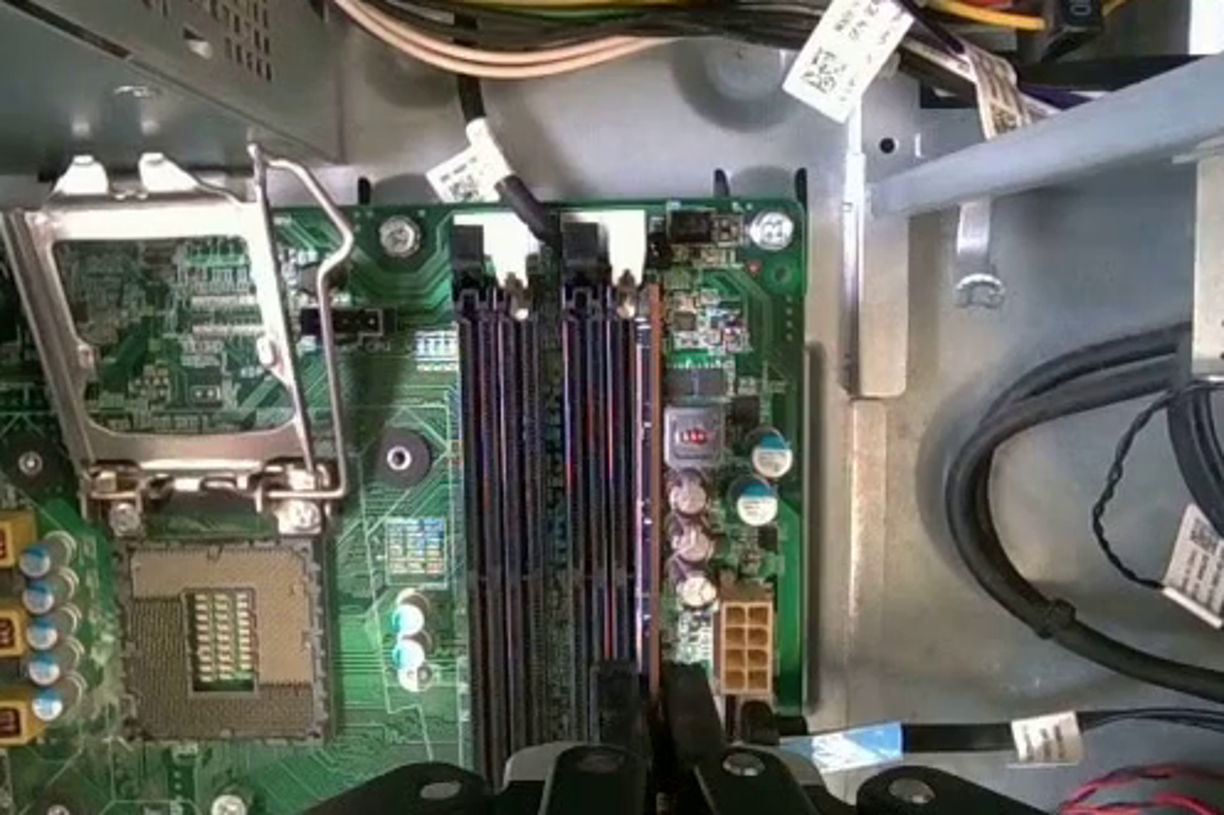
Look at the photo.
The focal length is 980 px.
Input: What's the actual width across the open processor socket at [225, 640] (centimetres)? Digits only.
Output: 4.0
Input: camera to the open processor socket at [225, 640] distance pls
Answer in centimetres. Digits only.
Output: 19.9
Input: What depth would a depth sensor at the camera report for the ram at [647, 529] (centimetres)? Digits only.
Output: 18.6
